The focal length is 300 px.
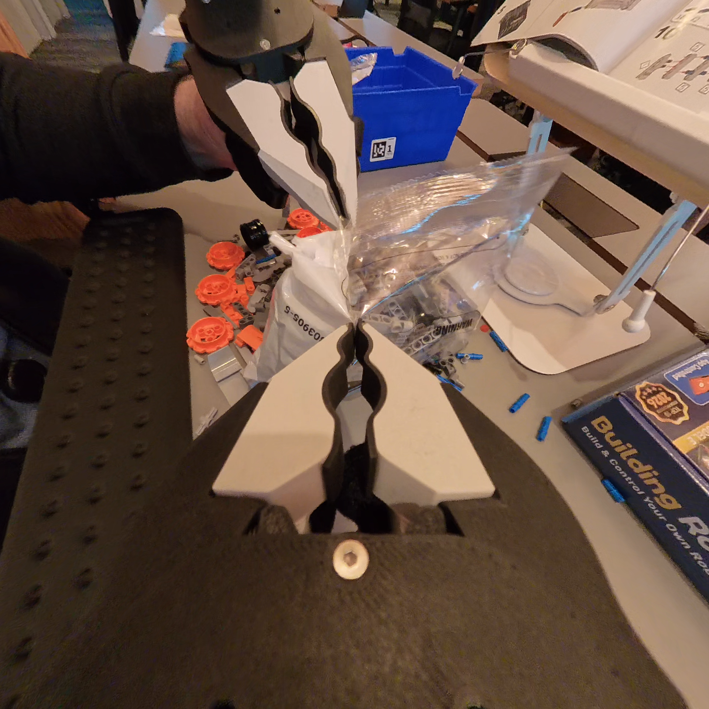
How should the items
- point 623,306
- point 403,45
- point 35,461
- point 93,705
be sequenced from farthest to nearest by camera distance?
point 403,45 → point 623,306 → point 35,461 → point 93,705

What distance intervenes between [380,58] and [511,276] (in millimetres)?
493

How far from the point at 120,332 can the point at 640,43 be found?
16.91 inches

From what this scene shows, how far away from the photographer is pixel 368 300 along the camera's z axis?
0.150 m

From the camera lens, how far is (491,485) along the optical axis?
0.214 ft

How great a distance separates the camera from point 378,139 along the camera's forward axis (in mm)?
440

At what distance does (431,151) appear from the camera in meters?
0.492

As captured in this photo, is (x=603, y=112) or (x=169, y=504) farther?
(x=603, y=112)

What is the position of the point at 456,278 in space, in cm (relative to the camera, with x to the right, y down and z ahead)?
(5.7, -4.2, 16.6)

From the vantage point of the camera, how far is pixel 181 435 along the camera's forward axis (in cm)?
21.6

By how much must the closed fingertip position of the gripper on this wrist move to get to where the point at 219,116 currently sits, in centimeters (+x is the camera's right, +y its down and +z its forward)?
(-7.6, -11.8, 1.4)

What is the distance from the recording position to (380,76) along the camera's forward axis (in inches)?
21.42

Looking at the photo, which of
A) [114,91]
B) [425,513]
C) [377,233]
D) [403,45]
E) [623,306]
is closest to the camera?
[425,513]

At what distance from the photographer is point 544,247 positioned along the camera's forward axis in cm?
38.2

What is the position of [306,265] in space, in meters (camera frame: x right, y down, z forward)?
(-0.024, -0.044, 0.147)

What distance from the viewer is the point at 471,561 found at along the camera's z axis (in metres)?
0.049

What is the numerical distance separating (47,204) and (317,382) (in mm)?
675

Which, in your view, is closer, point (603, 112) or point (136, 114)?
point (603, 112)

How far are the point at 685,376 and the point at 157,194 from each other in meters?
0.589

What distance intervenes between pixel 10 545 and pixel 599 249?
2.033 ft

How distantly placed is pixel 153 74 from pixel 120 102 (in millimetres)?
36

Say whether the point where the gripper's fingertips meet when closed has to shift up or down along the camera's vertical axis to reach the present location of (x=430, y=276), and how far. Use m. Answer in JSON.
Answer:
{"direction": "up", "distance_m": 0.027}

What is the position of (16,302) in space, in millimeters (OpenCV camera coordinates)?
(-268, -41, 235)

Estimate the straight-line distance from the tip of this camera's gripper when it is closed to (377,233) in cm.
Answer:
4.9

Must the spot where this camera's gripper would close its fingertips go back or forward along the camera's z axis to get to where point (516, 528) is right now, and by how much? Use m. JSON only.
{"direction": "back", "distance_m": 0.095}

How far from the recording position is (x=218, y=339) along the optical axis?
0.864 ft

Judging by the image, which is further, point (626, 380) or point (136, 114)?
point (626, 380)
